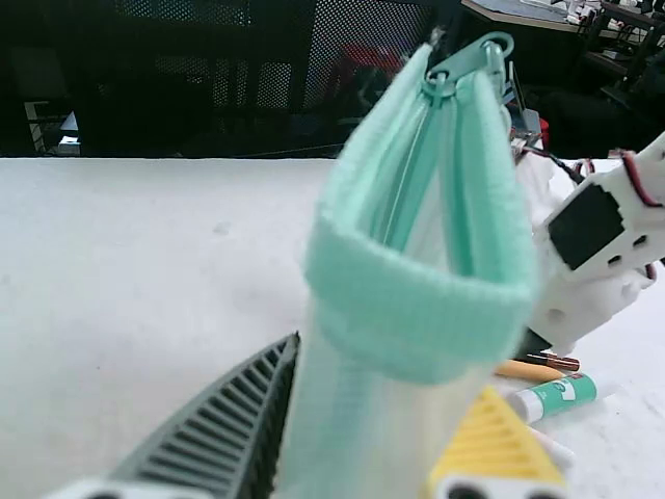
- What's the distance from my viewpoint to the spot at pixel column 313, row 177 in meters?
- Somewhere near 0.508 m.
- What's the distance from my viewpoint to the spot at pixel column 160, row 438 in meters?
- Somewhere near 0.085 m.
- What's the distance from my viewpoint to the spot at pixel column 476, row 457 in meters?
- Somewhere near 0.087 m.
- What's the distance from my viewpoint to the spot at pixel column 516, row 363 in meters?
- Somewhere near 0.343 m.
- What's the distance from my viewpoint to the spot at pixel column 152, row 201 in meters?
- Somewhere near 0.435 m.
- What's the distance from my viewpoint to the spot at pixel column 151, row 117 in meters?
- Somewhere near 0.636 m.
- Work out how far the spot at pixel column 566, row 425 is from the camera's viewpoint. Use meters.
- Roughly 0.307 m.
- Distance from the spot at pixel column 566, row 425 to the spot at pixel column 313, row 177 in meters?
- The distance is about 0.329 m.
